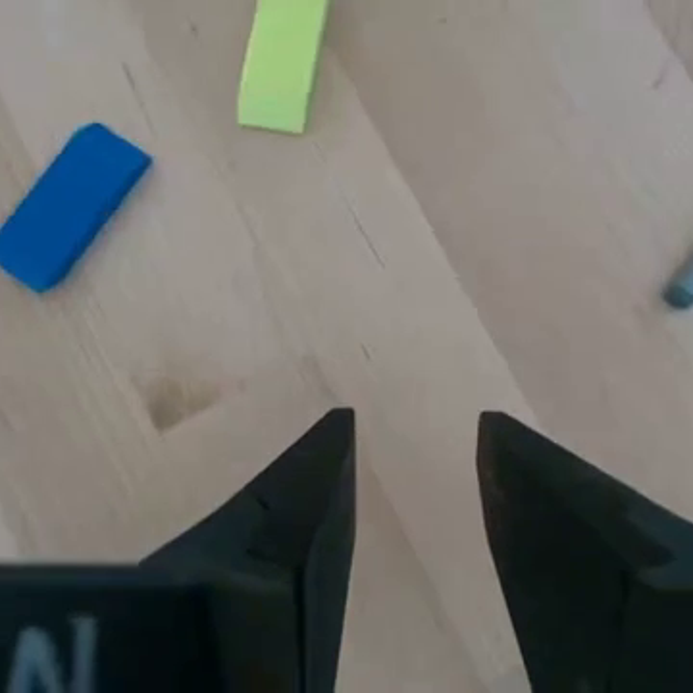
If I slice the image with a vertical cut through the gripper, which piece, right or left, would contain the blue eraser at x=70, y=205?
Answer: left
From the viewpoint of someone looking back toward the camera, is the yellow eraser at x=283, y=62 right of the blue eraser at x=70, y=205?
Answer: no
